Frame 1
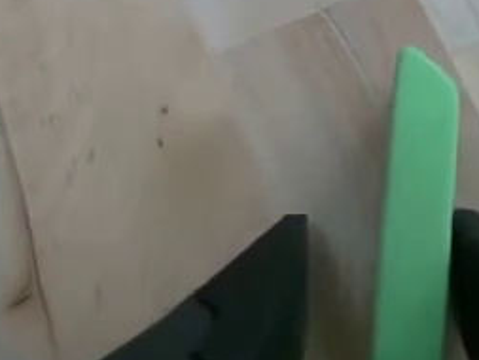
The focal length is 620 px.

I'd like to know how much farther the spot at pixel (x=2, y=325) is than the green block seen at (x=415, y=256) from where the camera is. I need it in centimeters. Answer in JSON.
{"estimate_cm": 3}
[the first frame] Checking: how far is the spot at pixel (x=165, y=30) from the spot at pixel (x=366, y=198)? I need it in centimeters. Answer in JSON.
{"estimate_cm": 5}
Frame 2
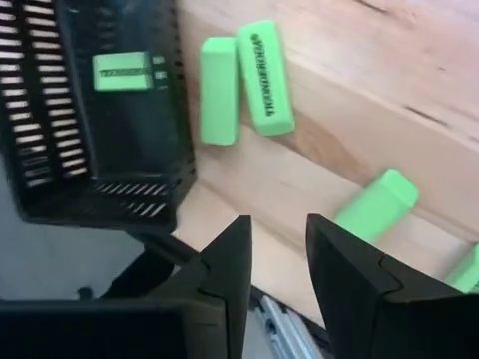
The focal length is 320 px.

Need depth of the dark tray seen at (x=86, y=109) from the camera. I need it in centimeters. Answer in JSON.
{"estimate_cm": 23}
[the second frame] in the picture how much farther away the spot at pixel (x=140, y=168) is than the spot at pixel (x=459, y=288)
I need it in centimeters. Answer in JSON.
{"estimate_cm": 7}
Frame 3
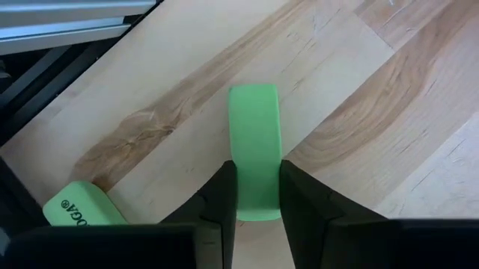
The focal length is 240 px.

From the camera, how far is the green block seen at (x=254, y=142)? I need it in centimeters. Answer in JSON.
{"estimate_cm": 10}
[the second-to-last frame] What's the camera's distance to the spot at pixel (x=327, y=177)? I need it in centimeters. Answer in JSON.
{"estimate_cm": 19}
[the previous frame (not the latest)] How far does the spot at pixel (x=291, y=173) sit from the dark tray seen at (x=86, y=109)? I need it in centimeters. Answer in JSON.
{"estimate_cm": 15}
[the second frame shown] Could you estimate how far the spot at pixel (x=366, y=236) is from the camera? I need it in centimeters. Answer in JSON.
{"estimate_cm": 18}
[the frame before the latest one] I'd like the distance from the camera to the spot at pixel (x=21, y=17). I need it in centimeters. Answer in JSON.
{"estimate_cm": 20}
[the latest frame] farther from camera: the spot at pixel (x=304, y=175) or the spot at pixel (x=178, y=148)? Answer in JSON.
{"estimate": "spot at pixel (x=178, y=148)"}
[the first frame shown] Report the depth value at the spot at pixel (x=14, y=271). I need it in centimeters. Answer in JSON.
{"estimate_cm": 13}
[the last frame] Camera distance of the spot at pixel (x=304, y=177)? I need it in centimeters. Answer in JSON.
{"estimate_cm": 9}
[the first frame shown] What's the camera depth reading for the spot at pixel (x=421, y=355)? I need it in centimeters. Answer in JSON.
{"estimate_cm": 9}
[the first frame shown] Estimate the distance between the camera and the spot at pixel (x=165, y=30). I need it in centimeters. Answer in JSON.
{"estimate_cm": 13}
